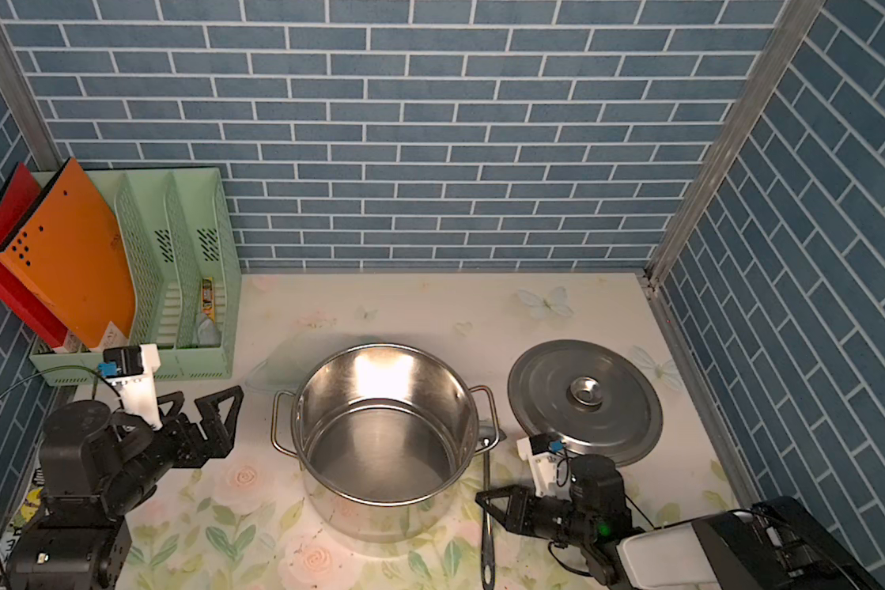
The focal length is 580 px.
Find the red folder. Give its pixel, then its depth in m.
(22, 189), 0.917 m
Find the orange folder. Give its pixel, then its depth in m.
(76, 262), 1.017 m
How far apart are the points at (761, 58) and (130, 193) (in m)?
1.060
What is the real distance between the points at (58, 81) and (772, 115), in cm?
115.4
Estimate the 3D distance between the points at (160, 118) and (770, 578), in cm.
101.5
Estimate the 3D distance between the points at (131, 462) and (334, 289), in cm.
70.1
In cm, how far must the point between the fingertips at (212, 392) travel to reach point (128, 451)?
14.2
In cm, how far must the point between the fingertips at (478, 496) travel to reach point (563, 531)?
14.6
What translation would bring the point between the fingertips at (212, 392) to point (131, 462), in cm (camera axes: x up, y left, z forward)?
-5.3, 4.6, -13.2
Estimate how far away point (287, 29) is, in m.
0.883
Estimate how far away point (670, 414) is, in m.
1.024
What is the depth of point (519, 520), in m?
0.798
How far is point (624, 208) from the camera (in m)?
1.148
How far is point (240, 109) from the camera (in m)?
0.981
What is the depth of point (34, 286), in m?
0.870
